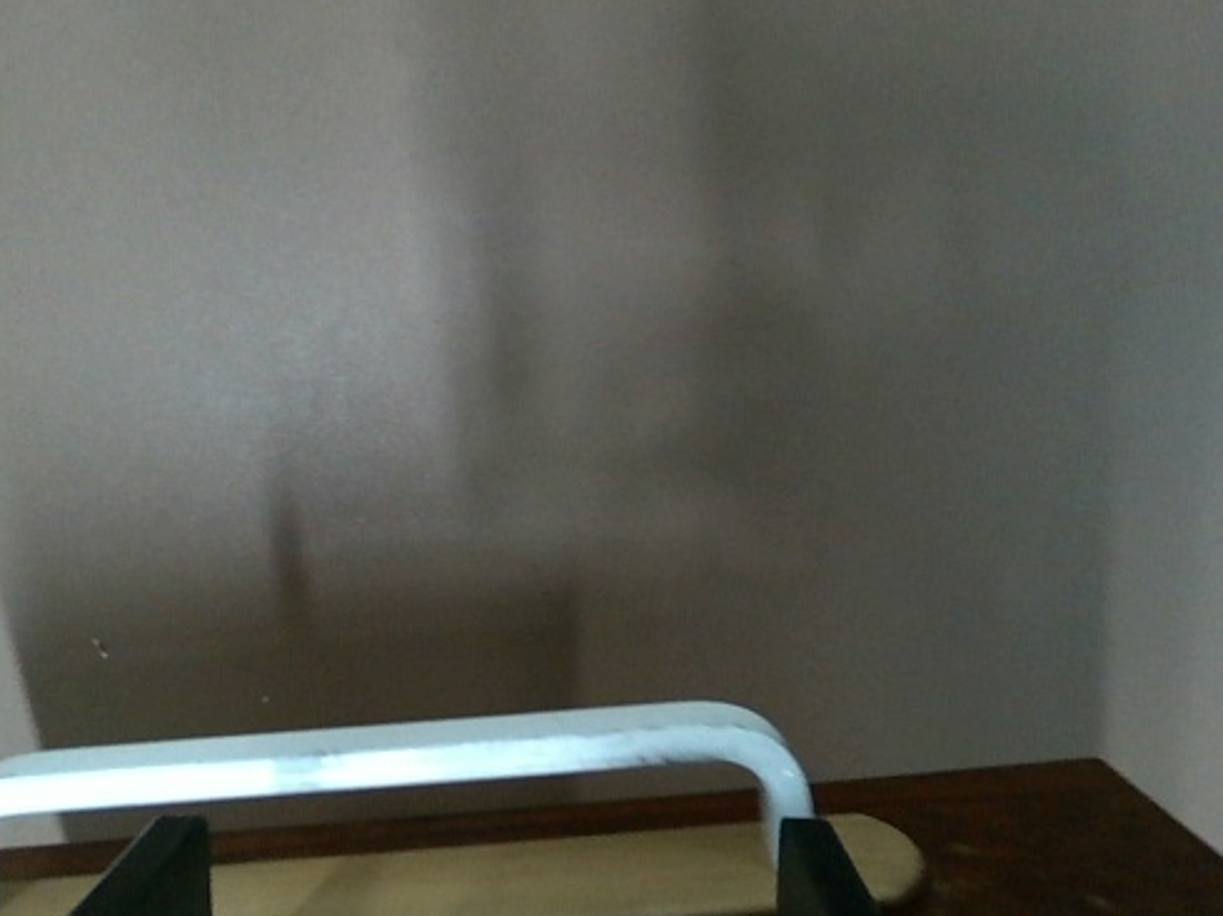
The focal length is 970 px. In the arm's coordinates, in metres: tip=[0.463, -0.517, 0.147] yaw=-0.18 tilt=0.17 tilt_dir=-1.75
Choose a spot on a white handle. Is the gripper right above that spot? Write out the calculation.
White handle: pixel (645, 735)
Going straight down, the gripper lands at: (502, 774)
Offset right in the image ≈ 0.027 m
Offset up in the image ≈ 0.007 m
Image right, in the arm's axes = (cos(yaw), sin(yaw)) = (cos(-0.18), sin(-0.18)) = (0.984, -0.179)
Image up, in the arm's axes = (-sin(yaw), cos(yaw)) = (0.179, 0.984)
Move = offset right · image right + offset up · image up = 0.027 · (0.984, -0.179) + 0.007 · (0.179, 0.984) = (0.028, 0.002) m
New position = tip + move = (0.463, -0.517) + (0.028, 0.002) = (0.491, -0.515) m
Length of the move = √(0.028² + 0.002²) = 0.028 m
Lined up (within 0.02 m)? 0.028 ≥ 0.02, so no
